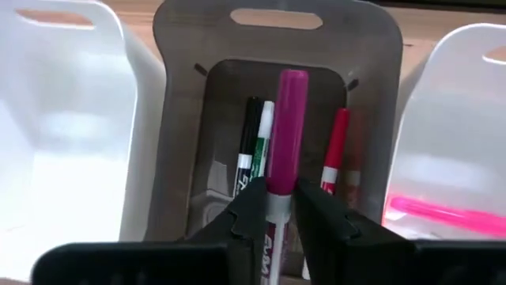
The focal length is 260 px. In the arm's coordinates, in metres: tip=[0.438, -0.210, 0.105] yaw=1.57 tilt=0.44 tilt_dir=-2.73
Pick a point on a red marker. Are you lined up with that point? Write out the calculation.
Red marker: pixel (334, 150)
Spot straight below the gripper: (282, 185)
Error right in the picture ≈ 0.031 m
Error up in the picture ≈ 0.016 m
Picture right, in the arm's axes = (cos(yaw), sin(yaw)) = (cos(1.57), sin(1.57)) = (0.001, 1.000)
Picture up, in the arm's axes = (-sin(yaw), cos(yaw)) = (-1.000, 0.001)
Move = error right × picture right + error up × picture up = 0.031 × (0.001, 1.000) + 0.016 × (-1.000, 0.001) = (-0.016, 0.031) m
Target = tip + move = (0.438, -0.210) + (-0.016, 0.031) = (0.422, -0.179) m
Length of the move = √((-0.016)² + 0.031²) = 0.035 m
Lined up (within 0.02 m)? 0.035 ≥ 0.02, so no
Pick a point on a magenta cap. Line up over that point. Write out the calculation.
Magenta cap: pixel (288, 119)
Spot straight below the gripper: (282, 185)
Error right in the picture ≈ 0.004 m
Error up in the picture ≈ 0.027 m
Picture right, in the arm's axes = (cos(yaw), sin(yaw)) = (cos(1.57), sin(1.57)) = (0.001, 1.000)
Picture up, in the arm's axes = (-sin(yaw), cos(yaw)) = (-1.000, 0.001)
Move = error right × picture right + error up × picture up = 0.004 × (0.001, 1.000) + 0.027 × (-1.000, 0.001) = (-0.027, 0.004) m
Target = tip + move = (0.438, -0.210) + (-0.027, 0.004) = (0.411, -0.206) m
Length of the move = √((-0.027)² + 0.004²) = 0.027 m
Lined up already (within 0.02 m)? 0.027 ≥ 0.02, so no
